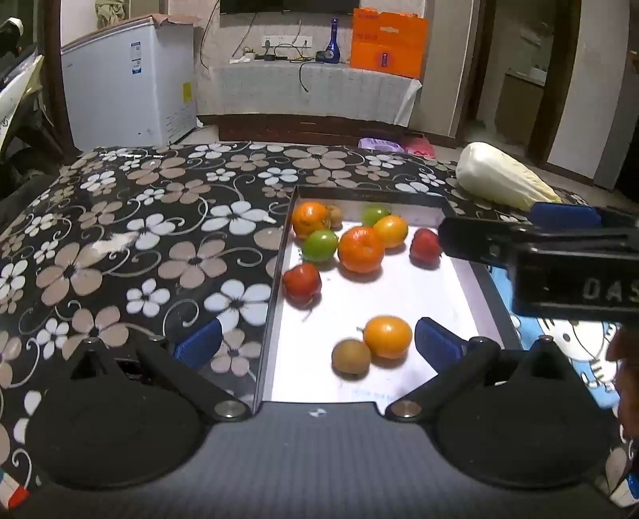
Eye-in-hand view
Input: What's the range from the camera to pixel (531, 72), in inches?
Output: about 82.9 in
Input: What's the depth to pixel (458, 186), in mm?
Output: about 453 mm
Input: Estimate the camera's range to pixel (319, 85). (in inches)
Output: about 59.3 in
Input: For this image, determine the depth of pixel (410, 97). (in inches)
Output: about 58.6 in
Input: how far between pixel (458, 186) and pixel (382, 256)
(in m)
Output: about 0.286 m
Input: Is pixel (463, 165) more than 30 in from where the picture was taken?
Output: no
